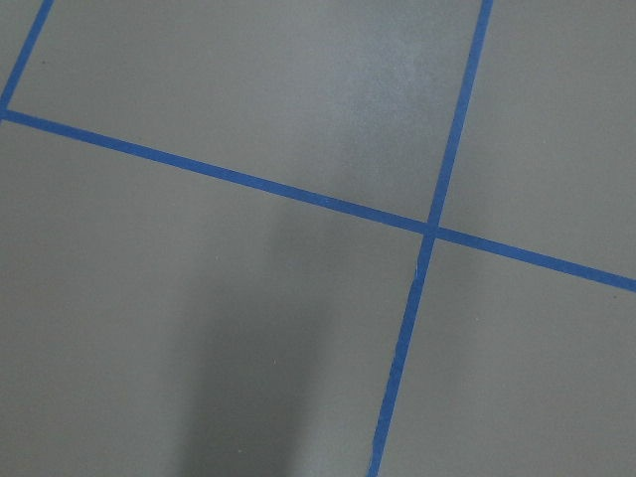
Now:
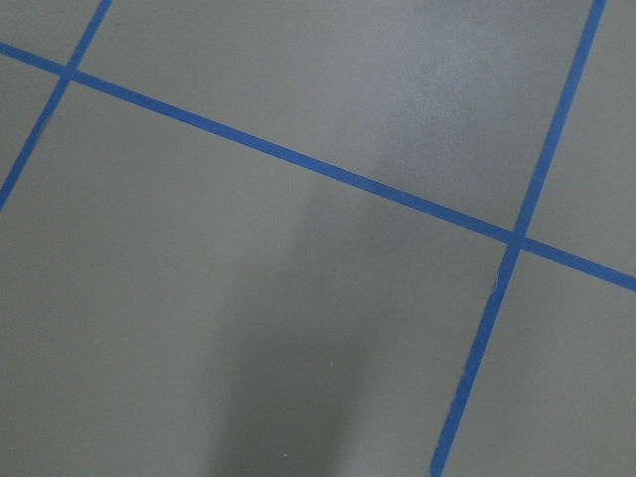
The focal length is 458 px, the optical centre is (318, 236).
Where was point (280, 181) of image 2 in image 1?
[212, 197]
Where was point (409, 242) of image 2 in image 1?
[336, 242]
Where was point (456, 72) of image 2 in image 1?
[365, 82]
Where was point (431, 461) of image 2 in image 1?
[373, 438]
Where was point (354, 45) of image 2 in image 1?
[269, 65]
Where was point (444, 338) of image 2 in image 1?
[374, 325]
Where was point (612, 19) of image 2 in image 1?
[499, 23]
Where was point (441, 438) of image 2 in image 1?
[380, 416]
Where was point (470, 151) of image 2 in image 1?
[383, 154]
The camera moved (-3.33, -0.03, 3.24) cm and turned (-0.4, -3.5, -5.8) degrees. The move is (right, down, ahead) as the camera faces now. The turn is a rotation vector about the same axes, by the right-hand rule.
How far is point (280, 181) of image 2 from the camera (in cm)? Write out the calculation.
In image 1: (212, 197)
Lens distortion: small
With the camera's turn undone = (212, 197) rotated by (0.4, 3.5, 5.8) degrees = (246, 185)
Disparity in x = 246 - 280 = -34 px
Pixels from centre = 246 - 318 = -72 px
Depth = (focal length * move right - pixels from centre * move ahead) / disparity = (458 * (-3.33) - (-72) * 3.24) / (-34) = (-1525.14 - (-233.28)) / (-34) = -1291.86 / (-34) = 38.0 cm
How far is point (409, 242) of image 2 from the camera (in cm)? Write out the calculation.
In image 1: (336, 242)
Lens distortion: small
With the camera's turn undone = (336, 242) rotated by (0.4, 3.5, 5.8) degrees = (364, 242)
Disparity in x = 364 - 409 = -45 px
Pixels from centre = 364 - 318 = 46 px
Depth = (focal length * move right - pixels from centre * move ahead) / disparity = (458 * (-3.33) - 46 * 3.24) / (-45) = (-1525.14 - 149.04) / (-45) = -1674.18 / (-45) = 37.2 cm
